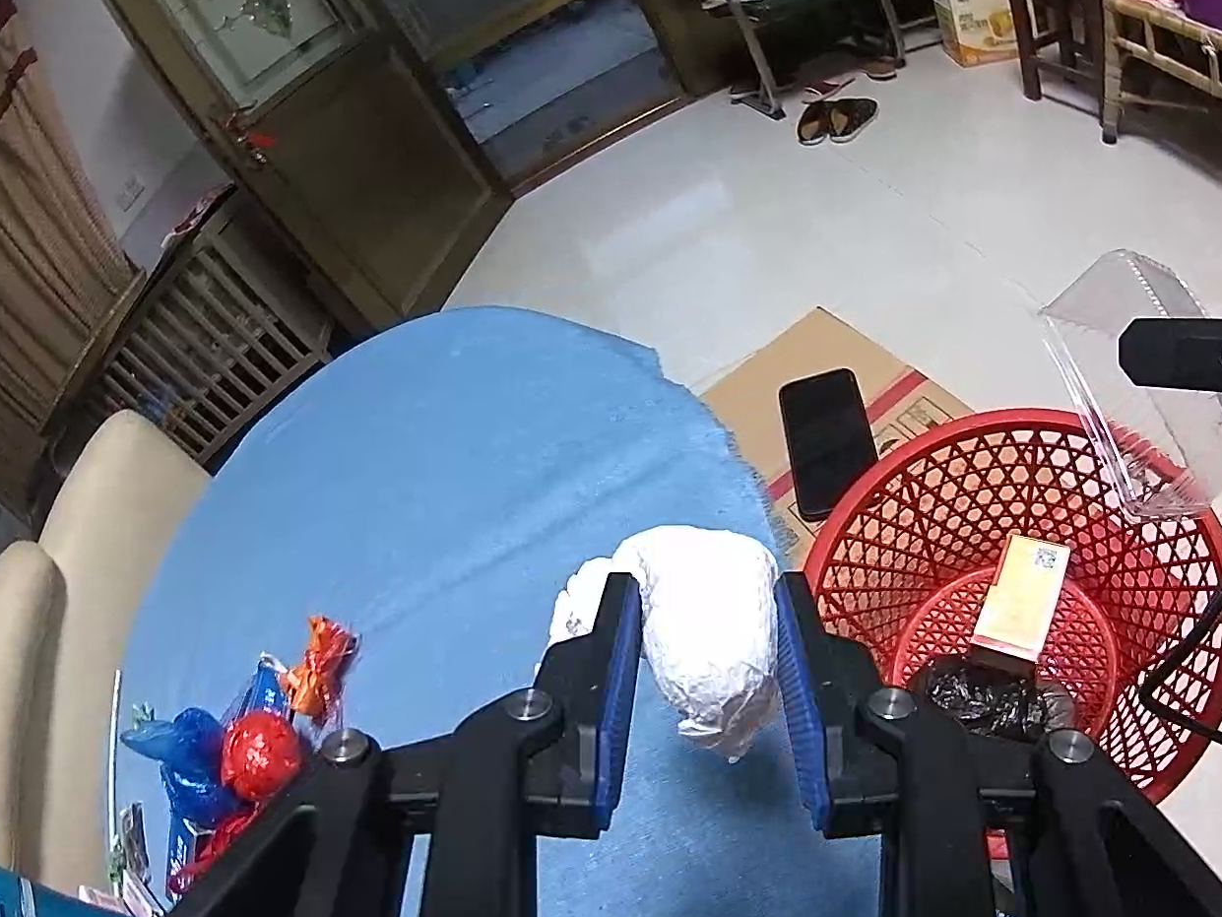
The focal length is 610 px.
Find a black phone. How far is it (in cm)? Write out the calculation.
Pixel: (823, 411)
Edge pixels: (789, 451), (872, 437)
Size in the image = √((872 - 789)² + (451 - 437)²) = 84 px
True size ≈ 7.5 cm
Distance from the camera = focal length · true size / size in the image = 610 · 7.5 / 84 = 54.5 cm
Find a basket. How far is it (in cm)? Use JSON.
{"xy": [1008, 477], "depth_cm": 31.3}
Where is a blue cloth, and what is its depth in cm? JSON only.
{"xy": [423, 495], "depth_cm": 41.2}
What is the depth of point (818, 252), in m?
1.438
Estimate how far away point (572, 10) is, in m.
2.172
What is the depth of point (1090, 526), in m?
0.293
